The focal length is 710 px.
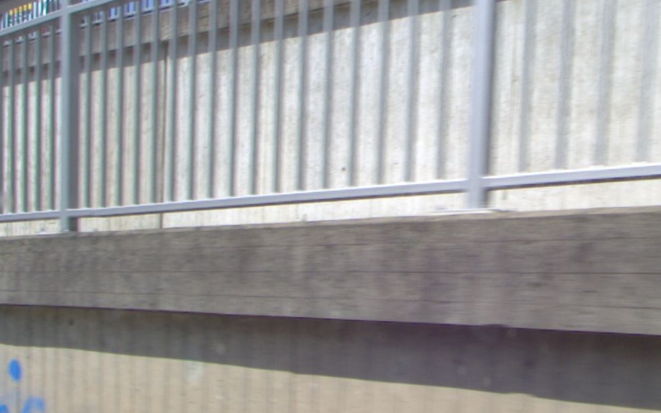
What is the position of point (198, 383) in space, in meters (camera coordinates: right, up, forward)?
(-0.56, -0.73, 3.09)

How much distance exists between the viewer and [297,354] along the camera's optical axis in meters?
2.74

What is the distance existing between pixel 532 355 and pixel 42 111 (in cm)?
311

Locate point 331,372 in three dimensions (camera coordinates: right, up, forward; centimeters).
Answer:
(0, -60, 263)

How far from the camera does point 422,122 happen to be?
8.65 feet

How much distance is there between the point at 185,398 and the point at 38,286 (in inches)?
42.1

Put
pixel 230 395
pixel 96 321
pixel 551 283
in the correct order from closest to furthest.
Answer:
pixel 551 283
pixel 230 395
pixel 96 321

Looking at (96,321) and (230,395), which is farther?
(96,321)

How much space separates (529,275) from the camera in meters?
2.03

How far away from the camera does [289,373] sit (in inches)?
109

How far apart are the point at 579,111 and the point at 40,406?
3.12 metres

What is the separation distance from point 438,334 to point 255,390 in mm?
893

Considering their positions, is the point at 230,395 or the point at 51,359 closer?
the point at 230,395

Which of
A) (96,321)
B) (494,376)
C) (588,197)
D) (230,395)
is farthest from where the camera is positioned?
(588,197)

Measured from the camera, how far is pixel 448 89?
8.10 ft

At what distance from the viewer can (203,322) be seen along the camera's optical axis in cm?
309

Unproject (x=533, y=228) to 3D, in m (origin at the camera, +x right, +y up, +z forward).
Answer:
(0.60, -0.06, 2.05)

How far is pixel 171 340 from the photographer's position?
3.22 metres

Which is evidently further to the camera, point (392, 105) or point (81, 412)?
point (81, 412)

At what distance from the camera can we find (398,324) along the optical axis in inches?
91.7

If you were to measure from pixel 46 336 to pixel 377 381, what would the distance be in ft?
7.00

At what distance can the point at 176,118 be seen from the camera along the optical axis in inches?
134

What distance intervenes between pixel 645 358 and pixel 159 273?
6.67 feet
